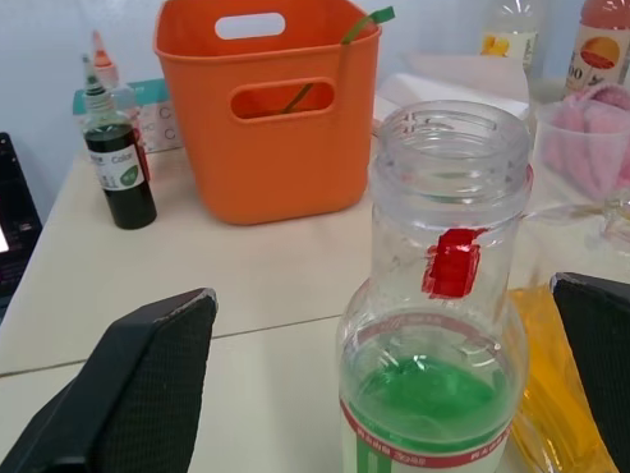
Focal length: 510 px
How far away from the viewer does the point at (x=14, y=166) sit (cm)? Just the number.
68.4

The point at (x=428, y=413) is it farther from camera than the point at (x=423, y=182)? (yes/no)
Yes.

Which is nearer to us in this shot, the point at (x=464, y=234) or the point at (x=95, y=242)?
point at (x=464, y=234)

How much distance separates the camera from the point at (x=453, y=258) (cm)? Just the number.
12.4

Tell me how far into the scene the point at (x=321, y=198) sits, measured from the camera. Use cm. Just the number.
44.1

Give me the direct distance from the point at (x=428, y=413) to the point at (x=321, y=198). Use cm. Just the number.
30.6

